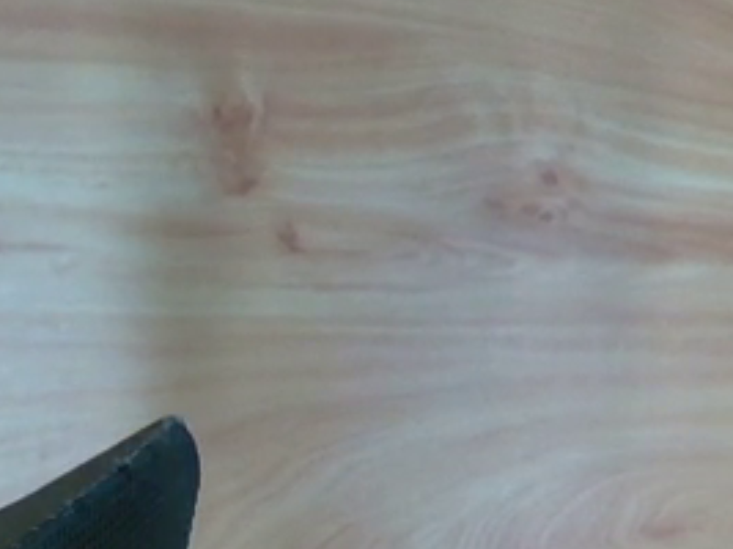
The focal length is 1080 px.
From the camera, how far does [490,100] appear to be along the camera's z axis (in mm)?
310

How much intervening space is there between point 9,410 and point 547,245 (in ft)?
0.512

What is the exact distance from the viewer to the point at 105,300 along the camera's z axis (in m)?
0.297

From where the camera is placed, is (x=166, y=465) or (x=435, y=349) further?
(x=435, y=349)

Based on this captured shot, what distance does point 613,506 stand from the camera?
1.069 ft

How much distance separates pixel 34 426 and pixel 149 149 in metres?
0.080

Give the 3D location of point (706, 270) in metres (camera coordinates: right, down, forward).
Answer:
(0.106, -0.001, 0.325)

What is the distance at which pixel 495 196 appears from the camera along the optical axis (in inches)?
12.31

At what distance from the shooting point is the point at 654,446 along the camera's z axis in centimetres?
32.7

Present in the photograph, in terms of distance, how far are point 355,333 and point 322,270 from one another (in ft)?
0.067

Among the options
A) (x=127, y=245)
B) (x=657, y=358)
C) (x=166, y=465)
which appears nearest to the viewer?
(x=166, y=465)

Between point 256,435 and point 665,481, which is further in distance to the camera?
point 665,481

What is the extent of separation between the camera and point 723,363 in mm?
329

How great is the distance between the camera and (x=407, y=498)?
31.5 cm

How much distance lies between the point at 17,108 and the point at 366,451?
13.2 centimetres

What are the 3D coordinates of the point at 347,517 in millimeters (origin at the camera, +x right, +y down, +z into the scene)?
(-5, 71, 312)

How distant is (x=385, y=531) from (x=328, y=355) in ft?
0.181

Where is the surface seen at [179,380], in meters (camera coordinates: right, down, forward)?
(-0.050, 0.029, 0.301)

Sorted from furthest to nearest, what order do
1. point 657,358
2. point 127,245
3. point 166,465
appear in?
point 657,358 > point 127,245 > point 166,465

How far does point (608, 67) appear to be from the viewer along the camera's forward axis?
31.5 centimetres

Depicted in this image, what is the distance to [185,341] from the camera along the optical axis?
301mm

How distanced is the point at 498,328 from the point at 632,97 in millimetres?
80
